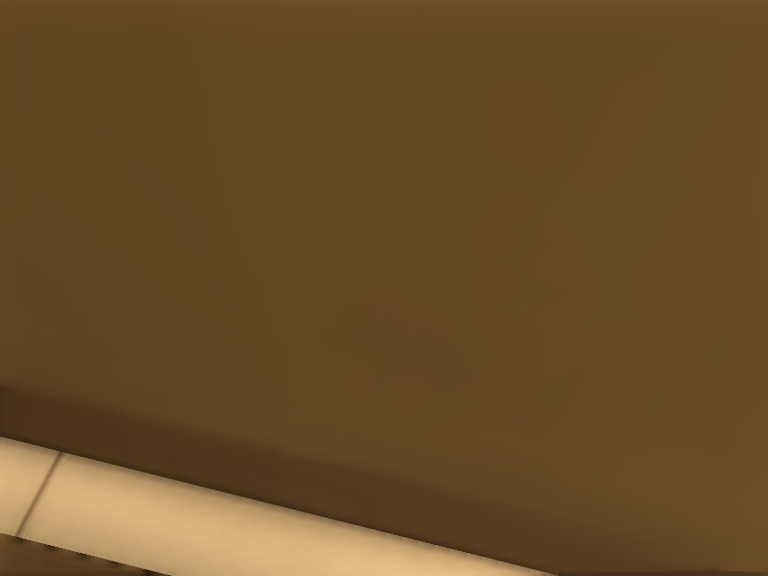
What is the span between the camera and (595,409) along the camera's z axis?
0.187m

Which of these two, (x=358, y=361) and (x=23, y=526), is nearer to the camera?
(x=358, y=361)

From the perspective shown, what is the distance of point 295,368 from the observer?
0.214 m

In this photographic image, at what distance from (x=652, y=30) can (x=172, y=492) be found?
57.2 cm

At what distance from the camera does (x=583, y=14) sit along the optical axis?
0.076 m

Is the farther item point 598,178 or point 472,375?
point 472,375

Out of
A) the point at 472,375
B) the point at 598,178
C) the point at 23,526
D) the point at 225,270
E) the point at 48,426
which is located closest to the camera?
the point at 598,178

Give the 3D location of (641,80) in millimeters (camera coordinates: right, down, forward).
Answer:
(40, -32, 83)

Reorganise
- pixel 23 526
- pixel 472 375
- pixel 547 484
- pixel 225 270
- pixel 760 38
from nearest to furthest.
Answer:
pixel 760 38 < pixel 225 270 < pixel 472 375 < pixel 547 484 < pixel 23 526

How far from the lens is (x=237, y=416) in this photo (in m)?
0.292

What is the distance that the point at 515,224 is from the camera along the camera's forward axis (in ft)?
0.381

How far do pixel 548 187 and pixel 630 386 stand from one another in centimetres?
9.2

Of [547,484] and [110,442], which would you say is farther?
[110,442]

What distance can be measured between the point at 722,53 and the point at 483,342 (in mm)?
102

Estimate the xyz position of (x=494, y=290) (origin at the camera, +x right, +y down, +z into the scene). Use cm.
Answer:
(2.9, 0.1, 13.9)

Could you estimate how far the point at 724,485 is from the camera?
0.733 ft

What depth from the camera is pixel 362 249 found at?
136 mm

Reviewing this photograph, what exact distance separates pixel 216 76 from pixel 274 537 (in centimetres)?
51.4

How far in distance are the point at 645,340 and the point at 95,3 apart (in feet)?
0.475

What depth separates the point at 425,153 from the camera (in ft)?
0.343

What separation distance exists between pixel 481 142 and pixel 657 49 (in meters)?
0.031

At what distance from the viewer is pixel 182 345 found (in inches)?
8.64

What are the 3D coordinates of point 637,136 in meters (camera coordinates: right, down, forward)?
(0.043, -0.026, 0.091)
